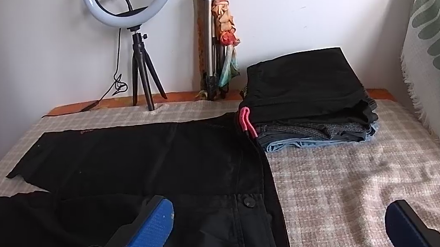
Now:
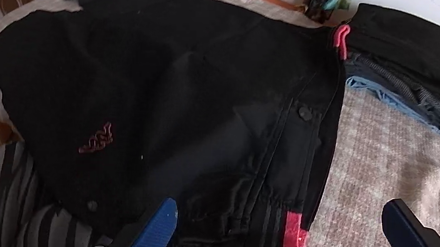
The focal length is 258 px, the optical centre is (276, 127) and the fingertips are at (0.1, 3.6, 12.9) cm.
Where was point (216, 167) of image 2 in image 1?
out of view
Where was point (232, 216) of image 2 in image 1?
out of view
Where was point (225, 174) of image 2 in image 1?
out of view
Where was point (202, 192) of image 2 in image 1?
out of view
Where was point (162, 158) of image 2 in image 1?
out of view
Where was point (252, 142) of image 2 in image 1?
[226, 245]
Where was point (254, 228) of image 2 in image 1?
out of view
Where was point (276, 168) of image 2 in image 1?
out of view
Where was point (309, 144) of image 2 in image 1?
[263, 224]
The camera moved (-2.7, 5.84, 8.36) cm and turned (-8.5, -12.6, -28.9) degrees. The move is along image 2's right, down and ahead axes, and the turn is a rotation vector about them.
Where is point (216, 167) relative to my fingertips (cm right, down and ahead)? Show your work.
In image 1: out of view, so can't triangulate
Estimated depth ~ 21.1 cm
Right of the camera = (x - centre x) * depth / focal length = (216 - 276) * 21.1 / 258 = -4.9 cm
Down from the camera = (y - centre y) * depth / focal length = (167 - 127) * 21.1 / 258 = 3.3 cm
Offset = (right, down, depth) - fingertips = (-4.9, 3.3, 21.1) - (0.1, 3.6, 12.9) = (-5.0, -0.3, 8.2) cm
Would closing now pinch that exact spot? no
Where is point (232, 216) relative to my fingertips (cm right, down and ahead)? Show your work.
In image 1: out of view, so can't triangulate
Estimated depth ~ 18.1 cm
Right of the camera ~ -3.2 cm
Down from the camera ~ 6.6 cm
Offset = (right, down, depth) - fingertips = (-3.2, 6.6, 18.1) - (0.1, 3.6, 12.9) = (-3.3, 3.0, 5.2) cm
Would closing now pinch that exact spot? no
